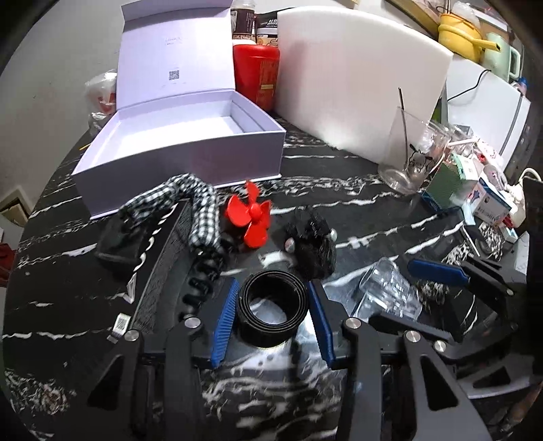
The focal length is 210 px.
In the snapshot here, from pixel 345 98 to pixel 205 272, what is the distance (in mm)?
309

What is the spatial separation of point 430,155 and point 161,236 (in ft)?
0.993

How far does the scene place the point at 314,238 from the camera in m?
0.153

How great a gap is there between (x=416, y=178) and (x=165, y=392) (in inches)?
12.54

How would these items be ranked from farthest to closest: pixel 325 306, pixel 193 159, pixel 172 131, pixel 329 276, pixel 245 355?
pixel 172 131, pixel 193 159, pixel 329 276, pixel 245 355, pixel 325 306

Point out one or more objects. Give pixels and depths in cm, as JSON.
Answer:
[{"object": "open white box", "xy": [180, 146], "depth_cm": 16.1}, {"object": "checkered cloth", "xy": [200, 207], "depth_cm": 14.3}, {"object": "white foam board", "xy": [356, 78], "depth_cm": 22.9}, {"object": "red fan blade", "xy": [246, 217], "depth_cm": 15.5}, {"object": "red canister", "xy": [256, 73], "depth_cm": 31.0}, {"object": "pearl", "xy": [333, 234], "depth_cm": 16.3}]

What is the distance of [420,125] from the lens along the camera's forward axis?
0.578ft

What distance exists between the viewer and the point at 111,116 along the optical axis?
26.3 cm

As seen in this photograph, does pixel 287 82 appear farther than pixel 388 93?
Yes

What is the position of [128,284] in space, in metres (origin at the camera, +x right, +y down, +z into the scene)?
(-0.089, 0.034, 0.106)

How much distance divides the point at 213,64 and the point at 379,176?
350mm

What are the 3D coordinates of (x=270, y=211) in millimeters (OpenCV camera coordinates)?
(0, -17, 190)

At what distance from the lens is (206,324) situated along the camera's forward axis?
79mm

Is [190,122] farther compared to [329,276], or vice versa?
[190,122]

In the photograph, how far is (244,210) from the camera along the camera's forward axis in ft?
0.513

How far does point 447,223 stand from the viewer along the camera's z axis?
23.2 centimetres

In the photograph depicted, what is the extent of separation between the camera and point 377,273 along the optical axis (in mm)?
160

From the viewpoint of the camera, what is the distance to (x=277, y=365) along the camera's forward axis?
4.34 inches
